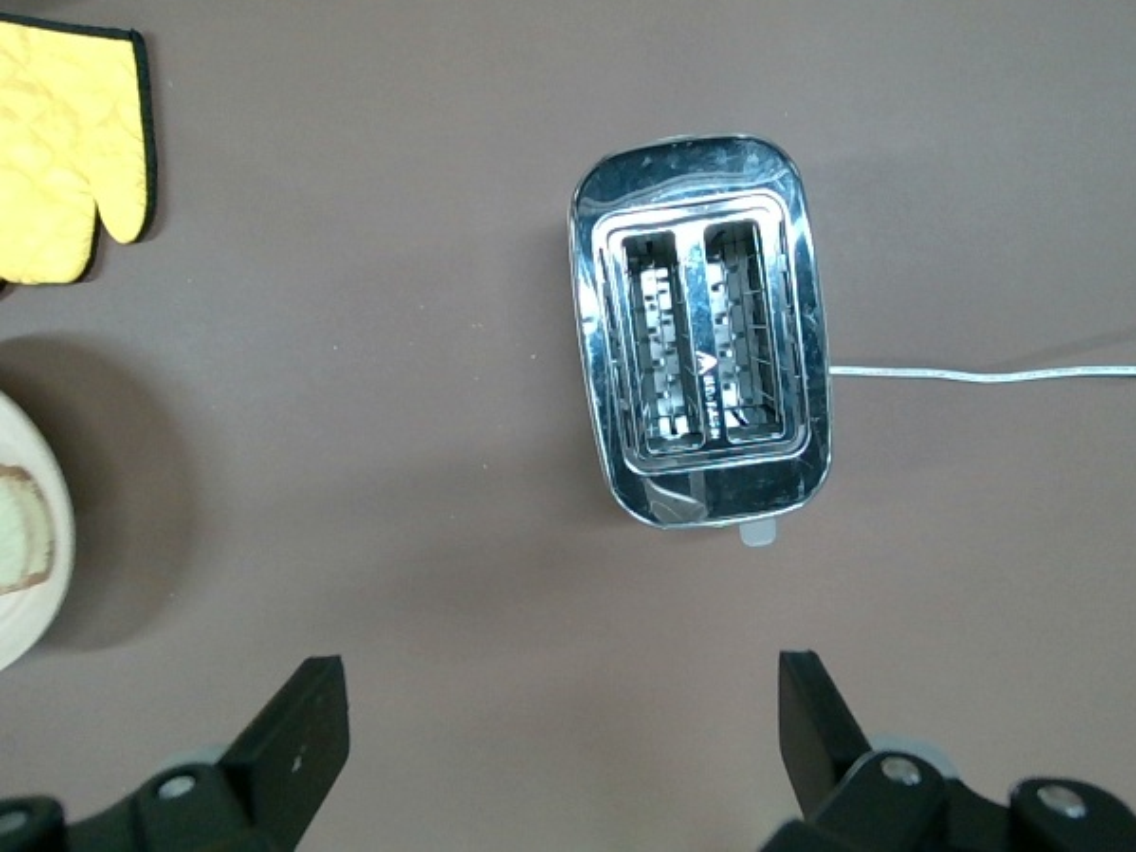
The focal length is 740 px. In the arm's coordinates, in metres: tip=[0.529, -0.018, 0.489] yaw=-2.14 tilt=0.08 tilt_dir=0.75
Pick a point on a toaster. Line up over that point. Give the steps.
Toaster: pixel (704, 361)
Where the gripper would land: (630, 445)
Offset right in the picture: about 0.048 m
Offset up in the picture: about 0.055 m
Picture right, in the arm's axes = (cos(yaw), sin(yaw)) = (cos(-2.14), sin(-2.14)) = (-0.539, -0.842)
Picture up, in the arm's axes = (-sin(yaw), cos(yaw)) = (0.842, -0.539)
Move = offset right * picture right + offset up * picture up = 0.048 * (-0.539, -0.842) + 0.055 * (0.842, -0.539) = (0.020, -0.070) m
Target = tip + move = (0.529, -0.018) + (0.020, -0.070) = (0.549, -0.088) m
Length of the move = sqrt(0.020^2 + (-0.070)^2) = 0.073 m
Lined up already (within 0.02 m)? 0.073 >= 0.02, so no
